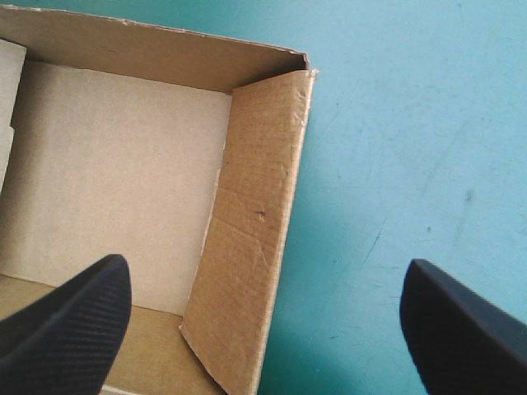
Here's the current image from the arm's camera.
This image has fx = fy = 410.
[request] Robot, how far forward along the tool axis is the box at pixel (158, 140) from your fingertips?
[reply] 20.9 centimeters
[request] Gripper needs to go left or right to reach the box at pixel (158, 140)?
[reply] Left
